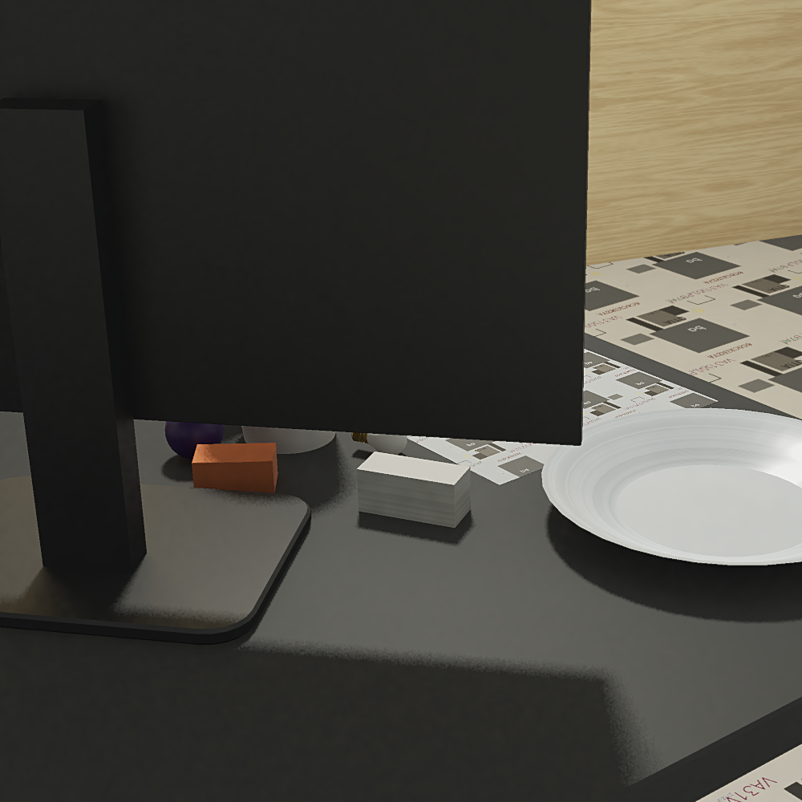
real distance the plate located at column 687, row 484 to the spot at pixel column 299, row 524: 0.251 m.
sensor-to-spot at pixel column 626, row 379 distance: 1.196 m.
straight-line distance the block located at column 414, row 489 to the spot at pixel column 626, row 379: 0.274 m.
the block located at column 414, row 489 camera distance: 0.986 m.
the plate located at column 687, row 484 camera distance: 1.022 m.
